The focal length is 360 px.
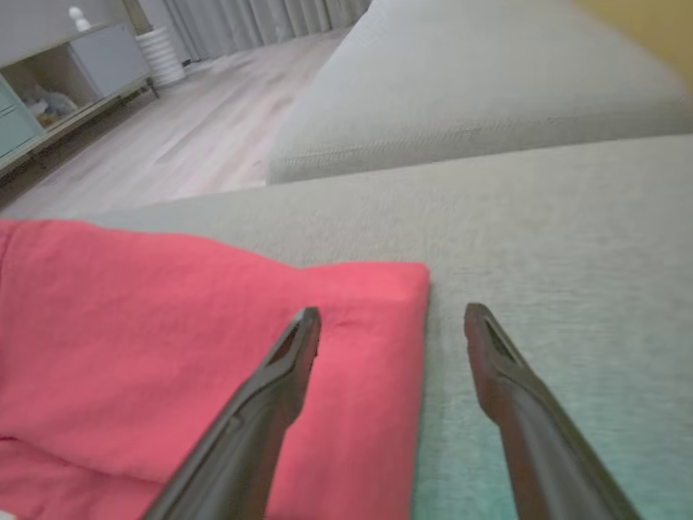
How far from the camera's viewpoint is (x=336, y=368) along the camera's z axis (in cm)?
11.8

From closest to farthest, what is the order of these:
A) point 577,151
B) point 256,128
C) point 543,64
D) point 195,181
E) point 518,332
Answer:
point 518,332
point 577,151
point 543,64
point 195,181
point 256,128

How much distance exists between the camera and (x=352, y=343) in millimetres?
125

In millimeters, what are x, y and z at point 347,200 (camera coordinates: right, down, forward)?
(1, -44, 270)

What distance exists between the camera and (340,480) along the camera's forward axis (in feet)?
0.304

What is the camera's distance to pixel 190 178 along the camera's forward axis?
1.424m

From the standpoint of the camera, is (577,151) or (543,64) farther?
(543,64)

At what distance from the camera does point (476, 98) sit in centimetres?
42.0

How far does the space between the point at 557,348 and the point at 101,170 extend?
2.089 meters

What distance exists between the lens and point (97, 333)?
6.01 inches

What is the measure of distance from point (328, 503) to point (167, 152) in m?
1.912

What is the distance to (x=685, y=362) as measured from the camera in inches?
4.31

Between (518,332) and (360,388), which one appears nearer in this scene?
(360,388)

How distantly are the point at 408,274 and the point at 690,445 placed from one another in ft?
0.373

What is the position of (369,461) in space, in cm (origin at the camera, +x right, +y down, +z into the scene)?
(0.6, 5.7, 9.5)

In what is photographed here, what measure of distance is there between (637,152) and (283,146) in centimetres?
40.0

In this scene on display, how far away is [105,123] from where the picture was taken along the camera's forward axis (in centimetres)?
254.1
